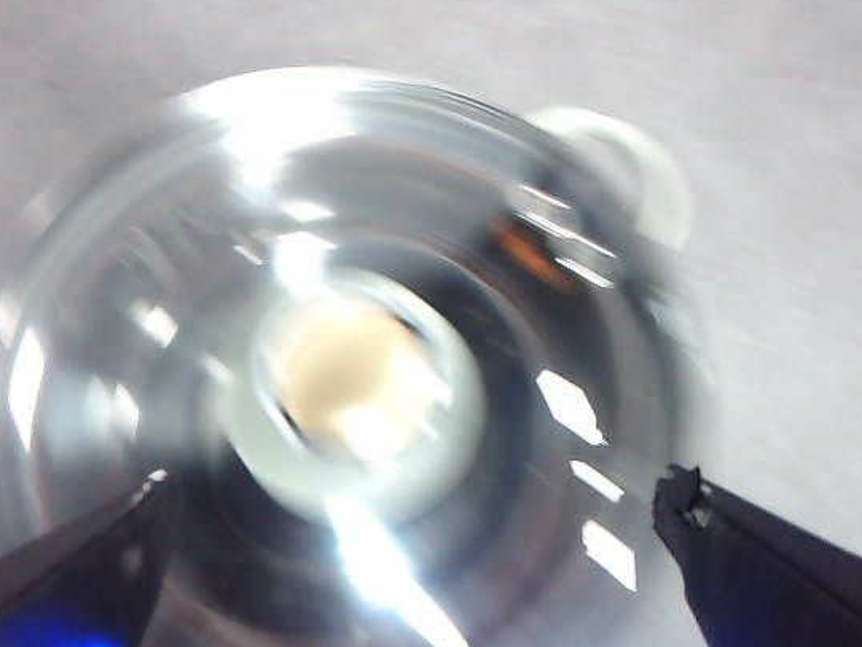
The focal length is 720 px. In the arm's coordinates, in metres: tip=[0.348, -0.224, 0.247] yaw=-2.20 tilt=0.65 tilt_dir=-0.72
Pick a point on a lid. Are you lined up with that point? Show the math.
Lid: at (93, 364)
Spot straight below the gripper: (390, 537)
Offset right in the image: about -0.110 m
Offset up in the image: about 0.057 m
Image right, in the arm's axes = (cos(yaw), sin(yaw)) = (cos(-2.20), sin(-2.20)) = (-0.589, -0.808)
Image up, in the arm's axes = (-sin(yaw), cos(yaw)) = (0.808, -0.589)
Move = offset right * image right + offset up * image up = -0.110 * (-0.589, -0.808) + 0.057 * (0.808, -0.589) = (0.111, 0.055) m
New position = tip + move = (0.348, -0.224) + (0.111, 0.055) = (0.459, -0.169) m
Distance to move = sqrt(0.111^2 + 0.055^2) = 0.124 m
Lined up (within 0.02 m)? 0.124 >= 0.02, so no
